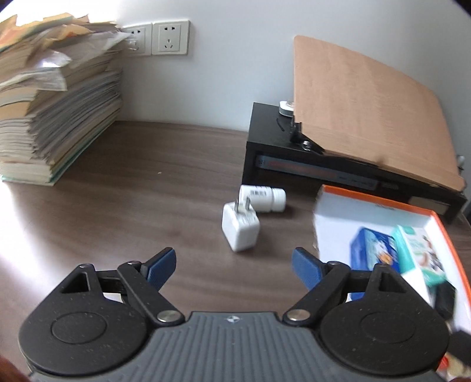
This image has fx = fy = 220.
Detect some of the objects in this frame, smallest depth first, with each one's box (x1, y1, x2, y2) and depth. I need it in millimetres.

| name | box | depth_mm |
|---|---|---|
| blue box | [350, 227, 400, 300] | 207 |
| white plug adapter | [222, 198, 260, 252] | 212 |
| black plastic object | [289, 117, 325, 155] | 262 |
| white cylindrical bottle | [239, 185, 286, 212] | 264 |
| white box orange rim | [313, 185, 471, 333] | 278 |
| brown wooden board | [294, 36, 465, 191] | 284 |
| white wall socket | [152, 20, 190, 55] | 348 |
| white wall socket | [122, 23, 152, 56] | 355 |

